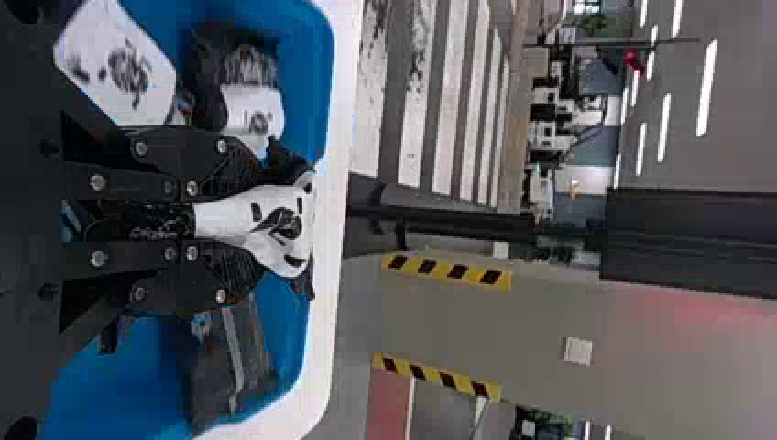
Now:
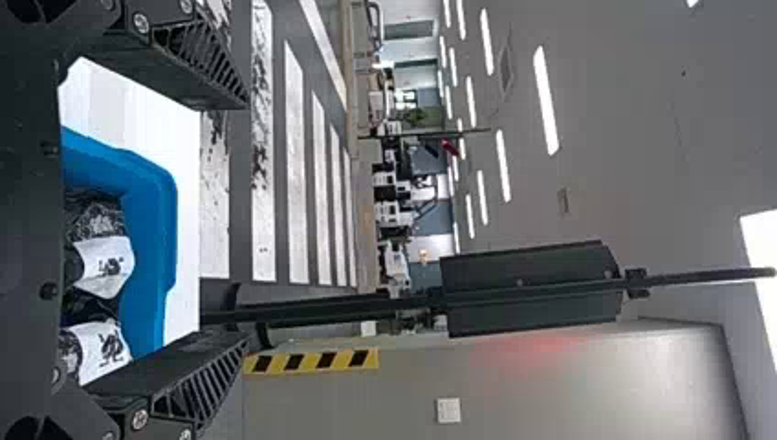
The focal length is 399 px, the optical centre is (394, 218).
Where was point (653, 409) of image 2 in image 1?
out of view
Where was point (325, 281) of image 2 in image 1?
[465, 196]
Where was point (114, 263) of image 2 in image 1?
[261, 118]
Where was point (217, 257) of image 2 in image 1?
[367, 155]
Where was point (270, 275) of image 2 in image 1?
[414, 182]
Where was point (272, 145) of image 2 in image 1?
[431, 46]
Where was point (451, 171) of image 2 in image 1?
[628, 93]
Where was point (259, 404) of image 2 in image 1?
[390, 297]
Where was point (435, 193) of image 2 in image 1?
[601, 118]
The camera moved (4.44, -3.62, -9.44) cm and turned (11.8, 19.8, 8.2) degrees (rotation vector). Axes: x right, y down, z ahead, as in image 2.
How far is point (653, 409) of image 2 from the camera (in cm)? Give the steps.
In image 1: out of view, so can't triangulate
Depth by eye: about 213.7 cm
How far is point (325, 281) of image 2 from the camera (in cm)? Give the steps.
In image 1: (465, 196)
Lens distortion: small
Without the rotation = (465, 196) rotated by (-11.8, -19.8, -8.2) degrees = (328, 279)
Disparity in x = 328 - 325 = 3 px, too small to triangulate
Depth by eye: about 453.6 cm
